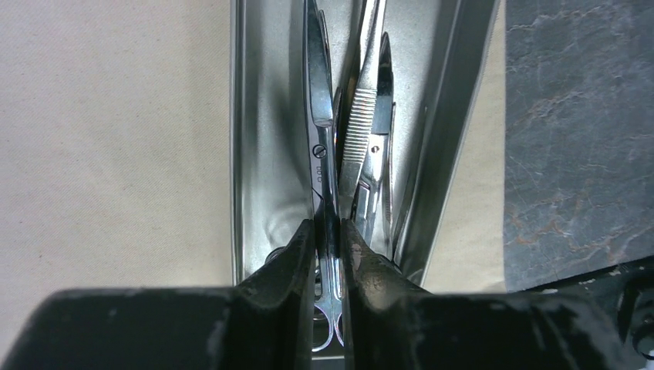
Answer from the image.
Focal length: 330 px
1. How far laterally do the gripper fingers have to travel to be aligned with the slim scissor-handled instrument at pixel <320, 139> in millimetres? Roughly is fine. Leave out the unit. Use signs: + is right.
-3
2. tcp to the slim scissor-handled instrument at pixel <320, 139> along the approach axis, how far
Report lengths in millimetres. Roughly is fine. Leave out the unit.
23
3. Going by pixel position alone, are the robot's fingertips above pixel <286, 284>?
yes
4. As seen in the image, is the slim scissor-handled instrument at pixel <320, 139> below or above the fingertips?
above
